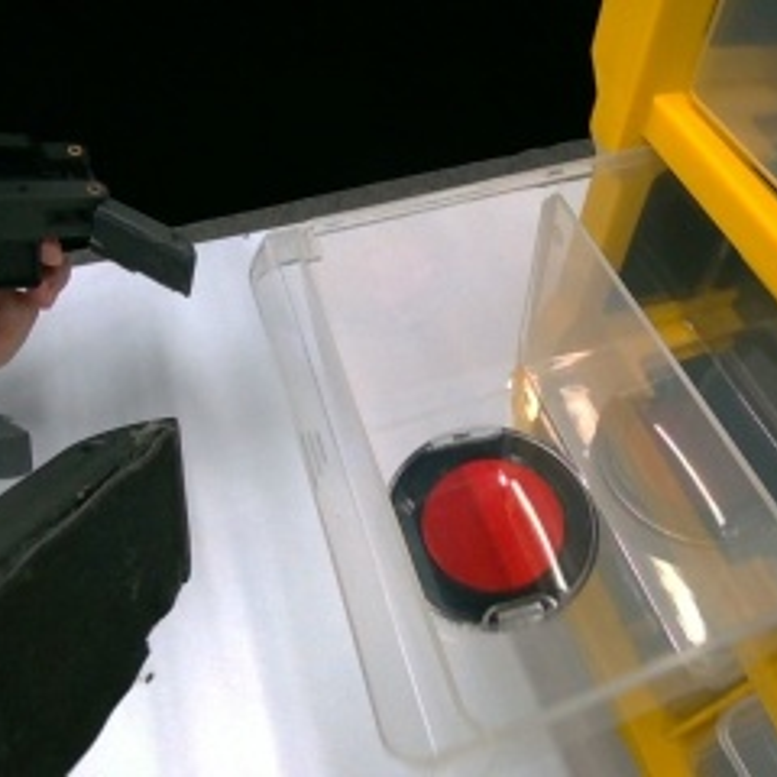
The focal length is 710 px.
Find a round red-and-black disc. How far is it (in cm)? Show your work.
Position in the image: (490, 496)
Edge pixels: (468, 432), (530, 616)
Span in the image = sqrt((530 - 468)**2 + (616 - 432)**2) = 194 px
Physical span ~ 5.7 cm
Depth = focal length * physical span / span in the image = 710 * 5.7 / 194 = 20.9 cm
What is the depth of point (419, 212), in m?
0.17
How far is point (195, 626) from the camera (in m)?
0.30
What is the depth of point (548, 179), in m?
0.19
